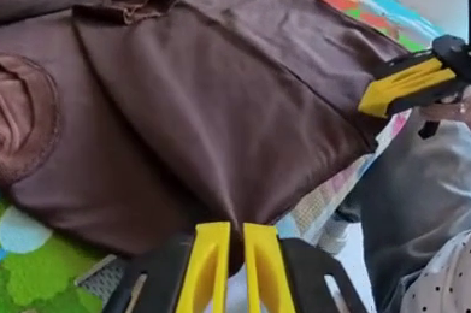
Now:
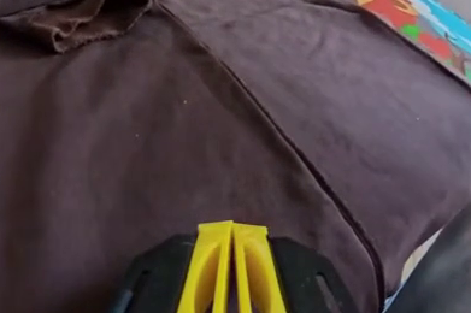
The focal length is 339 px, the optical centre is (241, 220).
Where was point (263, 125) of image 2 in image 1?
[264, 57]
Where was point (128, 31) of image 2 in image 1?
[167, 14]
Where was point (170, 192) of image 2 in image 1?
[221, 83]
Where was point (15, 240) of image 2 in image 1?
[140, 102]
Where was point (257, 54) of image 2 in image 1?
[251, 25]
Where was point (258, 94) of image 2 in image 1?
[257, 43]
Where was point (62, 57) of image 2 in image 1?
[128, 27]
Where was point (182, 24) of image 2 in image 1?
[199, 10]
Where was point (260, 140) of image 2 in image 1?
[264, 63]
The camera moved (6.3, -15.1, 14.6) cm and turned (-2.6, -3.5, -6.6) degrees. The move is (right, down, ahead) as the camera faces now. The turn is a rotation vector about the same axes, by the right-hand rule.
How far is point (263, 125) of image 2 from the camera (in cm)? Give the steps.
Same point in image 1: (264, 57)
Lens distortion: too large to triangulate
Depth ≈ 25.0 cm
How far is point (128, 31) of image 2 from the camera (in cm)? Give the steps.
Same point in image 1: (167, 14)
Lens distortion: too large to triangulate
Depth ≈ 28.5 cm
